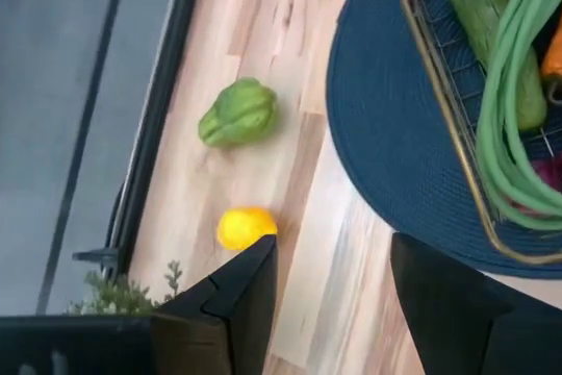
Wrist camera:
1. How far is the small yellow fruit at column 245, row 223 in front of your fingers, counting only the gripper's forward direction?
Roughly 22.1 centimeters.
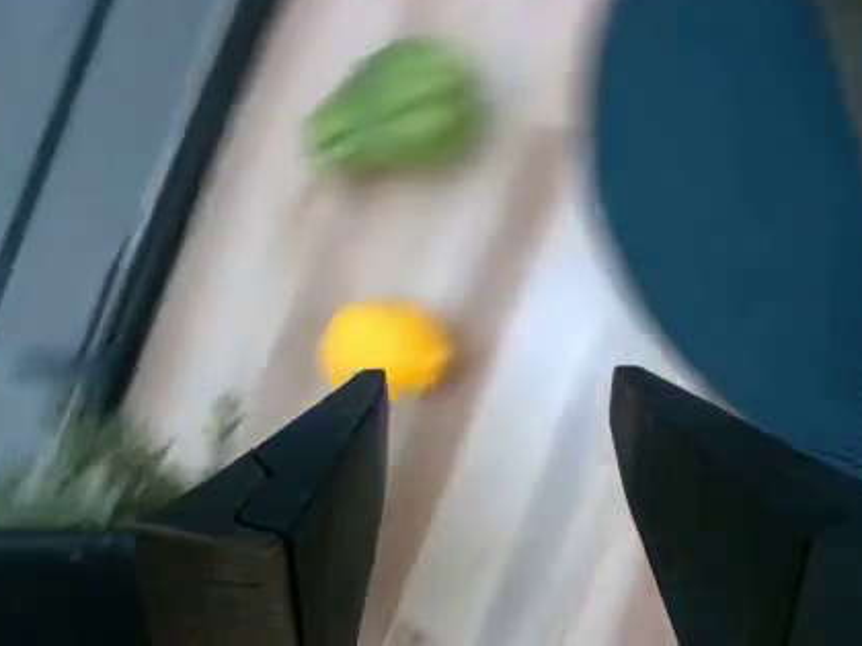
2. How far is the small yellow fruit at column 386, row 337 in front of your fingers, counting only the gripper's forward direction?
Roughly 20.2 centimeters.
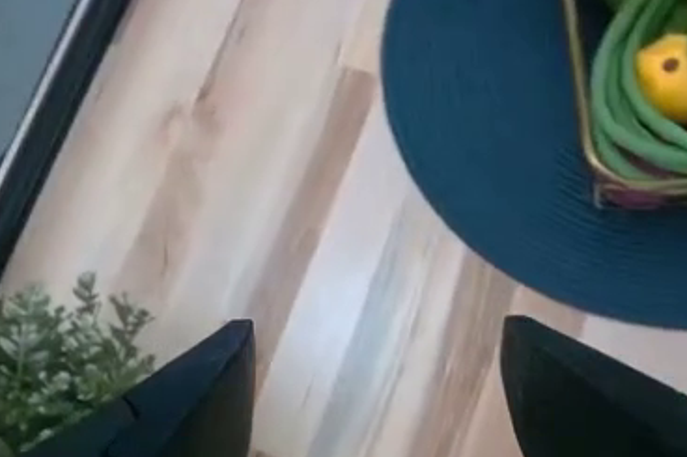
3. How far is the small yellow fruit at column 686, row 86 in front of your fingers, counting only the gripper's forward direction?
Roughly 21.7 centimeters.
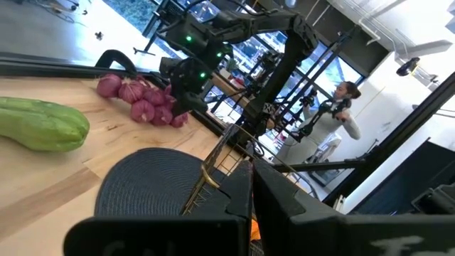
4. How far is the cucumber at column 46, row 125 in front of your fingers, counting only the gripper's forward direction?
Roughly 14.8 centimeters.
